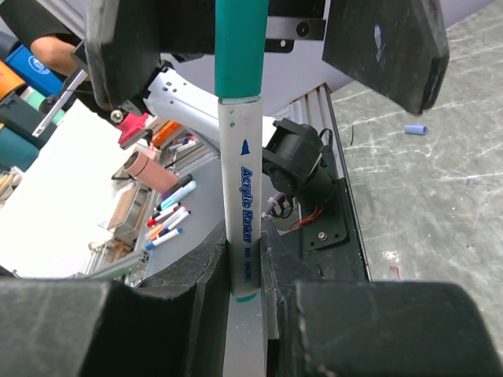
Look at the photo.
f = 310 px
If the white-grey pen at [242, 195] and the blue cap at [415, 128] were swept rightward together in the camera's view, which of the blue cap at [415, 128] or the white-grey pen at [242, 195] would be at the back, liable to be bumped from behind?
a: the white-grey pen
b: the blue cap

a

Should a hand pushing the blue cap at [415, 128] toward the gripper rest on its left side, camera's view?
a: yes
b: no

b

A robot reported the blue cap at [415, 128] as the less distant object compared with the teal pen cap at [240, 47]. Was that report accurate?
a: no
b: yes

a

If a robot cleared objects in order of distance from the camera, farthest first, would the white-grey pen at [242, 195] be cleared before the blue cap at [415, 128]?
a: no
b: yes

a

